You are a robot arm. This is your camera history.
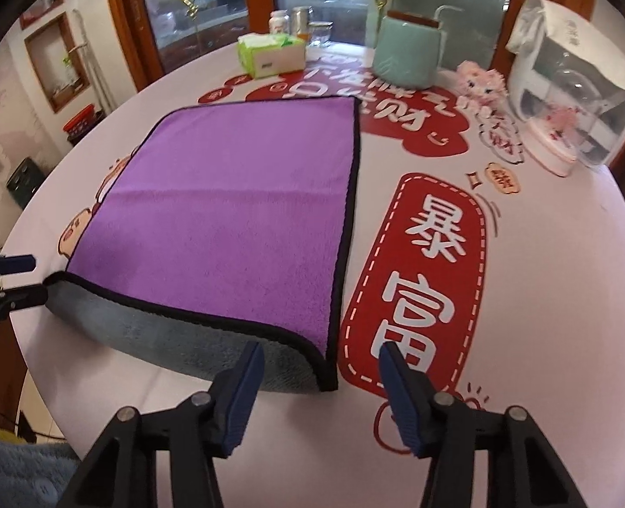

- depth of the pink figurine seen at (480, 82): 0.29 metres
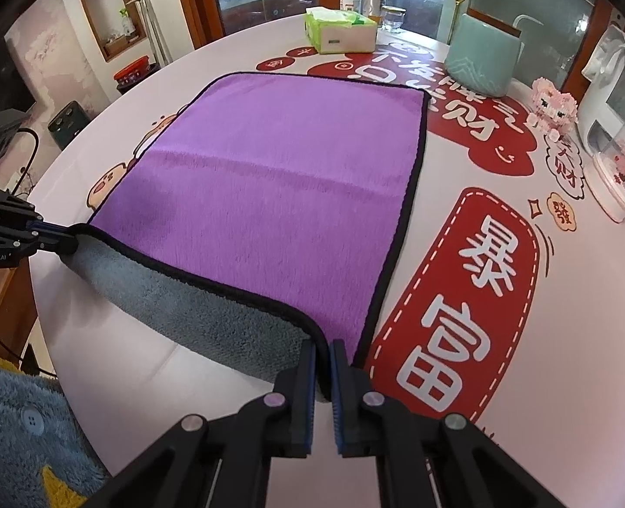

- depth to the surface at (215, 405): 0.14 metres
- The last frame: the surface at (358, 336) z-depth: 0.15 metres
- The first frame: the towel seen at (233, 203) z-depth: 0.23 metres
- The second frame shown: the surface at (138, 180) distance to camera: 0.23 metres
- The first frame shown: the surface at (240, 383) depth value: 0.08 metres
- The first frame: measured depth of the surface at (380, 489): 0.11 metres
